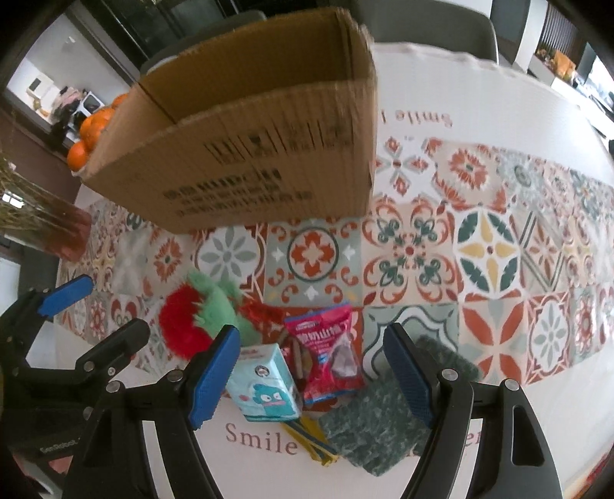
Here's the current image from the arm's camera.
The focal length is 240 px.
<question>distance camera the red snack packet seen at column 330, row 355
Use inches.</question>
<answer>6.8 inches</answer>
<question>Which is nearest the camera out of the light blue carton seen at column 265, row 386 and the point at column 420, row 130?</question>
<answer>the light blue carton seen at column 265, row 386</answer>
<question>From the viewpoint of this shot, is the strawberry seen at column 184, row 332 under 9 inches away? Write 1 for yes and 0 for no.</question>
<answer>1</answer>
